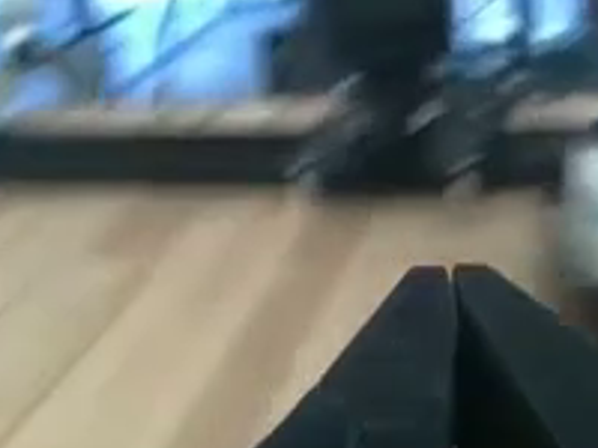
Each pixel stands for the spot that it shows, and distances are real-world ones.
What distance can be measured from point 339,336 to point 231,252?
128mm

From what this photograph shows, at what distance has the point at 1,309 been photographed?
57.4 centimetres

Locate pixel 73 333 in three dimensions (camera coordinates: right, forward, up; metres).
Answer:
(-0.121, 0.542, -0.058)

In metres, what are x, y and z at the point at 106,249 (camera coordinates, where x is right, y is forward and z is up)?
(-0.122, 0.636, -0.015)

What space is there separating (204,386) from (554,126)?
0.348m

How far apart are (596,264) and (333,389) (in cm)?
38.5

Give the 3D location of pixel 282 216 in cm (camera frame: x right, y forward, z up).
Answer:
(-1.0, 64.8, 0.6)

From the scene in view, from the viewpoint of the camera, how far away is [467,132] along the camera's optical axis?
2.146ft

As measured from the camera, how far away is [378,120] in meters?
0.651

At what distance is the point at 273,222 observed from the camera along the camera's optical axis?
2.115ft

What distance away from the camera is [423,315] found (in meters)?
0.090

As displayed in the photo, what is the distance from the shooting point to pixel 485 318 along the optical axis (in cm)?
8.9

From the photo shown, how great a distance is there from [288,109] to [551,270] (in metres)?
0.342

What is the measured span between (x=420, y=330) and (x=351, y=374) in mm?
11

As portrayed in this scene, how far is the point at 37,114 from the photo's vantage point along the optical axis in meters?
0.870

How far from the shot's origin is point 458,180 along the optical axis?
0.633 metres

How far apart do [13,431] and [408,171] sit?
0.310 metres

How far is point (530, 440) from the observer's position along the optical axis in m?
0.072
